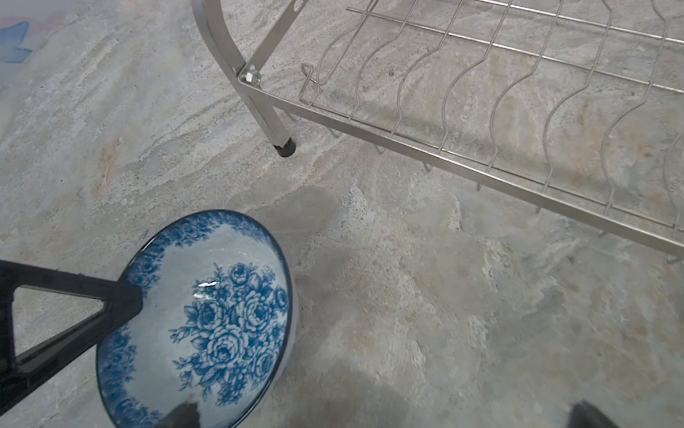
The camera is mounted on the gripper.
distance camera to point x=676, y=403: 19.6 centimetres
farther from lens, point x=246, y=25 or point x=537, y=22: Point x=246, y=25
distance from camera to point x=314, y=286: 27.9 centimetres
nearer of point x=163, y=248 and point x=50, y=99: Point x=163, y=248
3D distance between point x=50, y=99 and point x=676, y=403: 57.9 centimetres
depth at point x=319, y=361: 25.8 centimetres
